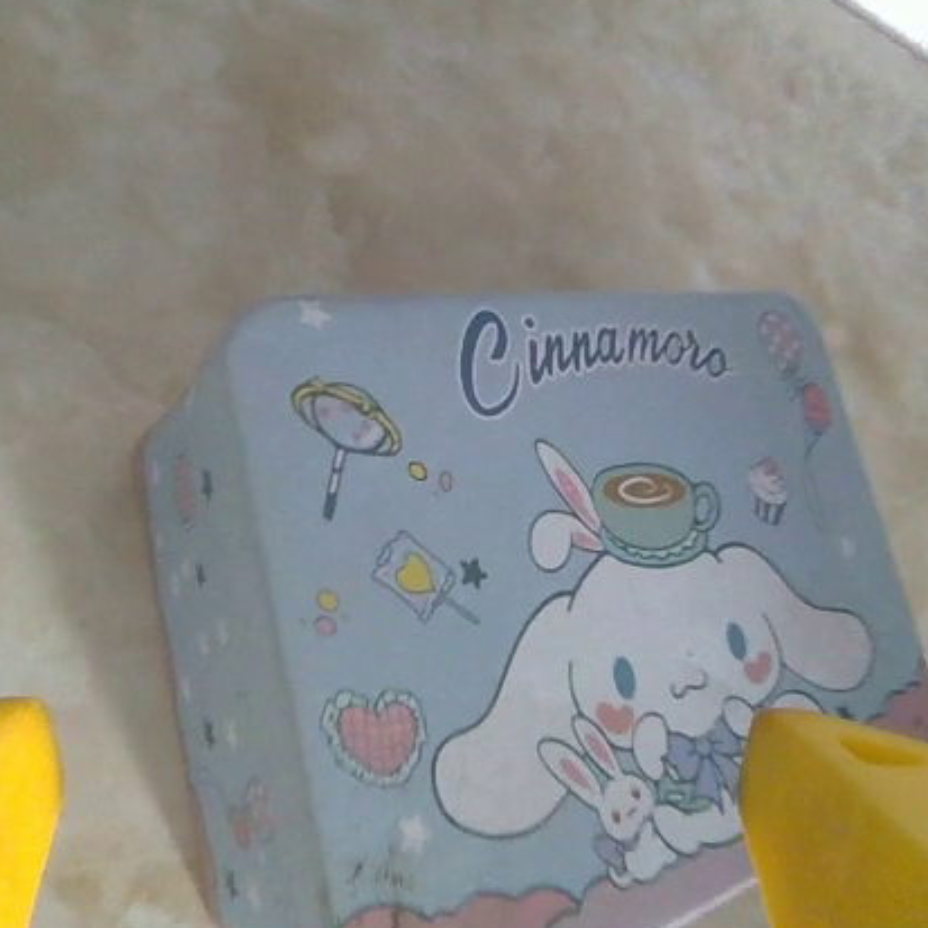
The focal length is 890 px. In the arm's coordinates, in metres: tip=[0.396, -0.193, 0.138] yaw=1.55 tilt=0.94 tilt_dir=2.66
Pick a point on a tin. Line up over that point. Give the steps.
Tin: pixel (524, 601)
Where the gripper would land: (106, 752)
Offset right in the picture: about 0.057 m
Offset up in the picture: about 0.028 m
Picture right, in the arm's axes = (cos(yaw), sin(yaw)) = (cos(1.55), sin(1.55)) = (0.021, 1.000)
Picture up, in the arm's axes = (-sin(yaw), cos(yaw)) = (-1.000, 0.021)
Move = offset right * picture right + offset up * picture up = 0.057 * (0.021, 1.000) + 0.028 * (-1.000, 0.021) = (-0.027, 0.058) m
Goal = tip + move = (0.396, -0.193) + (-0.027, 0.058) = (0.369, -0.135) m
Distance to move = sqrt((-0.027)^2 + 0.058^2) = 0.064 m
Lined up before the move (within 0.02 m)? 0.064 >= 0.02, so no
